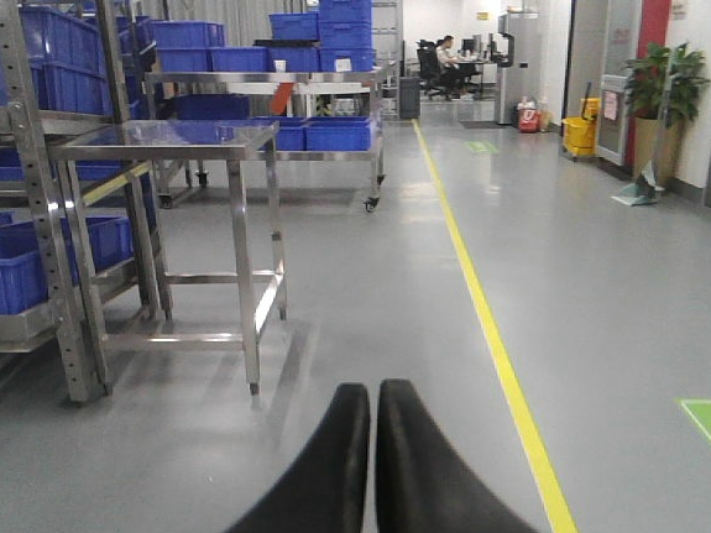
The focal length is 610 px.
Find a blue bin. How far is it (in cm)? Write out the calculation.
Pixel: (289, 25)
Edge pixels: (271, 26), (318, 26)
Span in pixels = 318 - 271 = 47 px
Actual span ≈ 29.7 cm
Distance = focal length * actual span / span in pixels = 610 * 29.7 / 47 = 385.5 cm
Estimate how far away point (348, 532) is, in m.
0.069
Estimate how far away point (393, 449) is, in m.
0.091
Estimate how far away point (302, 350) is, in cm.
217.4
